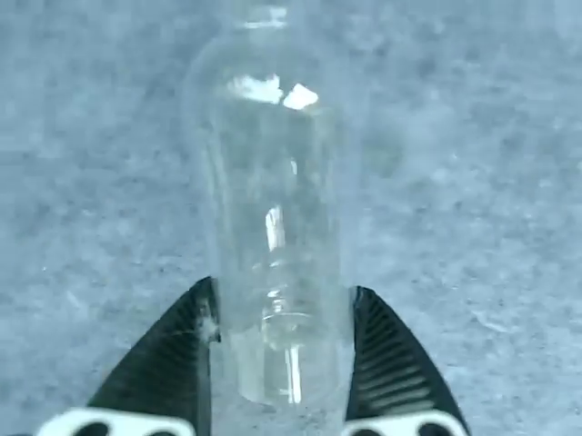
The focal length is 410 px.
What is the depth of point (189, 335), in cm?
9.9
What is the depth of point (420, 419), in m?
0.074
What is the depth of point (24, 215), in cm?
13.3
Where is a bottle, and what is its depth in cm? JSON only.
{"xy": [267, 131], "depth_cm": 11.1}
